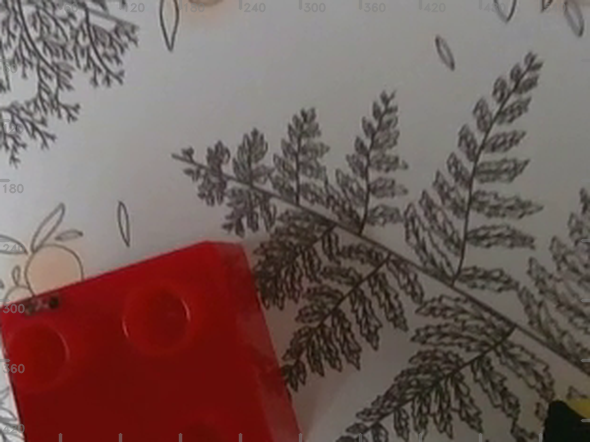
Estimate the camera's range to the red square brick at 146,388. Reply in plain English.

Looks like 3.5 inches.

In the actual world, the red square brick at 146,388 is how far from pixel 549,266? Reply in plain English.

About 2.3 inches apart.

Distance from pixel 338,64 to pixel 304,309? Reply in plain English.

About 1.5 inches apart.

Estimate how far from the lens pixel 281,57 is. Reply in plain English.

Estimated at 4.4 inches.

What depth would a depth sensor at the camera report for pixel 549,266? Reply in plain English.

Roughly 4.2 inches from the viewpoint.

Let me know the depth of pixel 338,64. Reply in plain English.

It's roughly 4.4 inches from the lens.

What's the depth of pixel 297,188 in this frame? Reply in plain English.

Maybe 4.4 inches.

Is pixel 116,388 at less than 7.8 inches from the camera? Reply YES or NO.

YES

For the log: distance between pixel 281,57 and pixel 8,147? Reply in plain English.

roughly 1.9 inches

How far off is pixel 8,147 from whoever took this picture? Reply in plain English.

Approximately 4.6 inches.

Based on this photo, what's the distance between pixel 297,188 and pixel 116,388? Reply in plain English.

They're about 1.5 inches apart.

